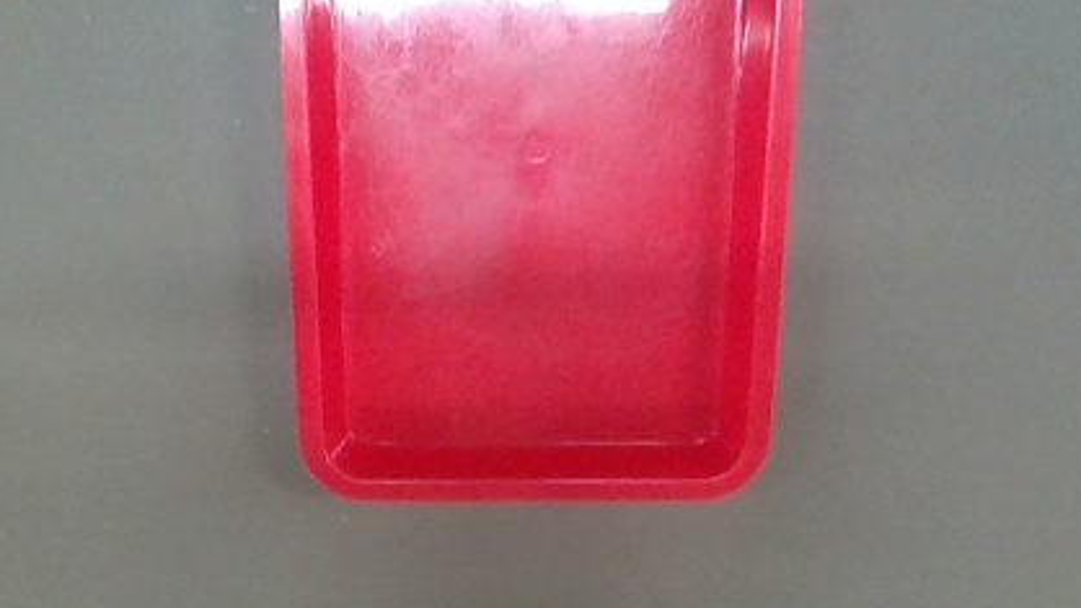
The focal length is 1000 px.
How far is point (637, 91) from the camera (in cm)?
54.2
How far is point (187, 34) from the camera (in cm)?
53.6
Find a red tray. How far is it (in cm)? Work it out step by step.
Pixel: (541, 60)
Edges: (290, 183), (787, 183)
Apparent size = 787 - 290 = 497 px
Real size ≈ 26.3 cm
Depth = focal length * real size / apparent size = 1000 * 26.3 / 497 = 52.9 cm
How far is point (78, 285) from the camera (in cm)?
57.1
